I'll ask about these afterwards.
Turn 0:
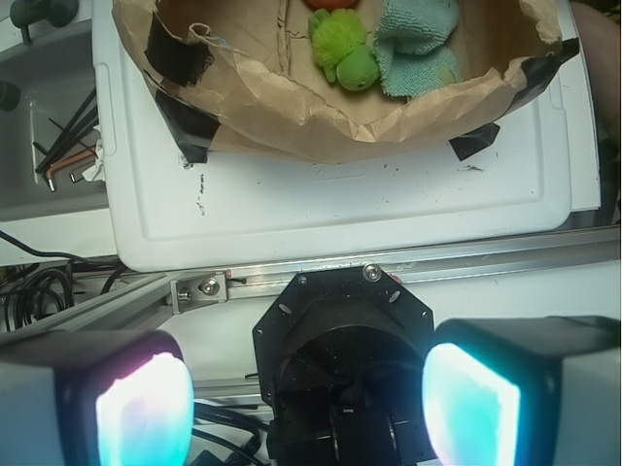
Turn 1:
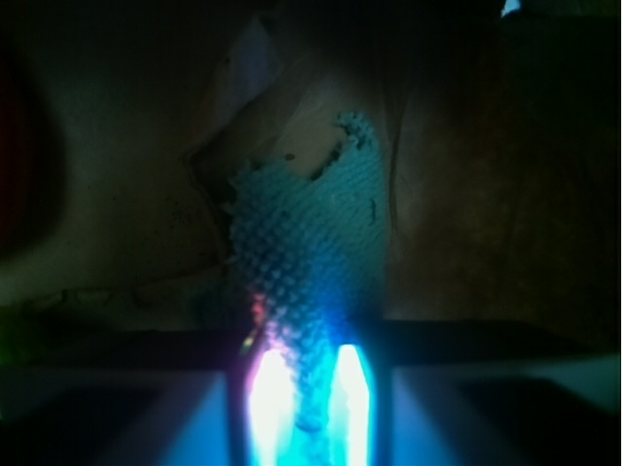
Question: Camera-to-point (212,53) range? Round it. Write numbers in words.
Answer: Six centimetres.

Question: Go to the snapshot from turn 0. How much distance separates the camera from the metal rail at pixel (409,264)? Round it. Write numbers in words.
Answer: Twenty-seven centimetres.

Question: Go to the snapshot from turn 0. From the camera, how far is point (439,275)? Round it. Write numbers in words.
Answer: Twenty-six centimetres.

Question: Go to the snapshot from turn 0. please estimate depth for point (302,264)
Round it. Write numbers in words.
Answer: Twenty-seven centimetres.

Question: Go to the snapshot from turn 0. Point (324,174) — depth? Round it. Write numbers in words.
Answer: Twenty-seven centimetres.

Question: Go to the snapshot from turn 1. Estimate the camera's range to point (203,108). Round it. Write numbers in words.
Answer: Seven centimetres.

